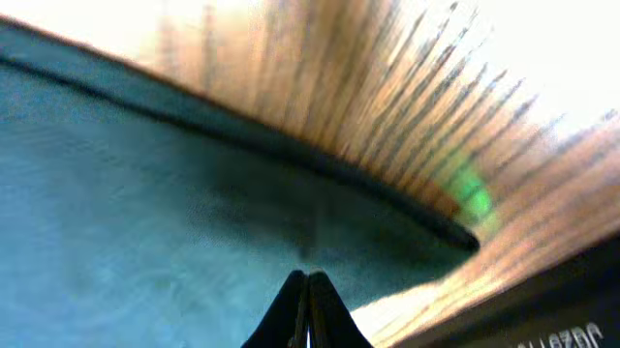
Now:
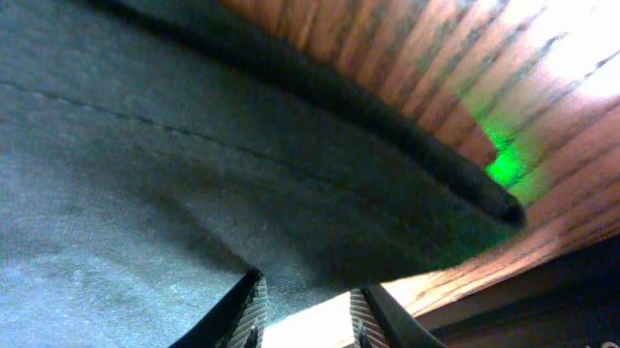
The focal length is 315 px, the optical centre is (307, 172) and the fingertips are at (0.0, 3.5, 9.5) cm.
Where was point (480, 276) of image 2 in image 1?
[469, 293]
